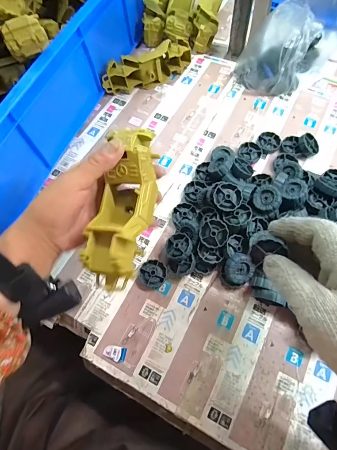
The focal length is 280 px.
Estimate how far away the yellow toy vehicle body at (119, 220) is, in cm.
30.3
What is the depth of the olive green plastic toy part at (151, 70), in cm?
54.6
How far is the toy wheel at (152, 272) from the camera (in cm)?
40.4
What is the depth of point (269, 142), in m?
0.484
